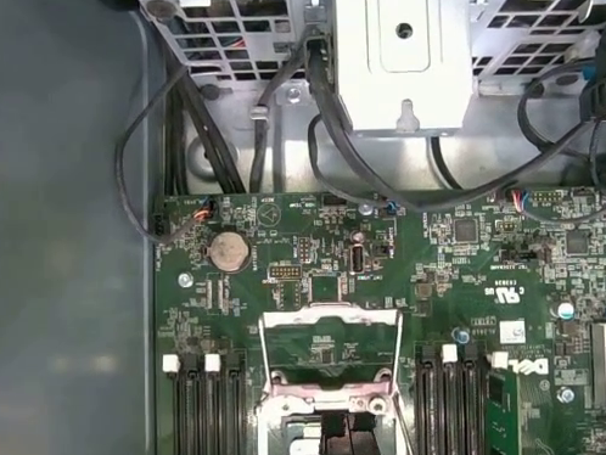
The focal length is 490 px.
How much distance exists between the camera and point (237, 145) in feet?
0.898

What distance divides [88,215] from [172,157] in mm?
90

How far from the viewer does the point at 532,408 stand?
0.240 m

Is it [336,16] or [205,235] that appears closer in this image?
[336,16]

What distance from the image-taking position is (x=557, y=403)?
0.239 meters

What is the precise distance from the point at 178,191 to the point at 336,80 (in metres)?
0.125

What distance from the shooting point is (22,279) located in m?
0.140

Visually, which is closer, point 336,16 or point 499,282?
point 336,16

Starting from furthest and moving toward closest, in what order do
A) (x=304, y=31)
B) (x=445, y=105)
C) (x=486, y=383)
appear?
(x=486, y=383), (x=304, y=31), (x=445, y=105)

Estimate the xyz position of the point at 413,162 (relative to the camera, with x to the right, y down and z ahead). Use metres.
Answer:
(0.061, -0.036, 0.265)

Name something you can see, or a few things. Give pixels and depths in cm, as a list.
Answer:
- green motherboard [296, 241]: 25.1 cm
- round coin battery [229, 248]: 24.6 cm
- grey drive cage [405, 32]: 17.8 cm
- cpu cover [330, 314]: 24.7 cm

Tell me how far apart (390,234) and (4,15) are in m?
0.182

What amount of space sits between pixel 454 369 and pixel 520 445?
4.5 centimetres

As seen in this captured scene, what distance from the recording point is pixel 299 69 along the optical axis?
0.251 metres

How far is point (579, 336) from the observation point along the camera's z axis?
0.793 ft

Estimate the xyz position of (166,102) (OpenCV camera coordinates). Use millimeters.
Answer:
(-76, -69, 272)

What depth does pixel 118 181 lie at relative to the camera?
0.215 m

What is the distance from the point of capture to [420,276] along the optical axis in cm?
24.8
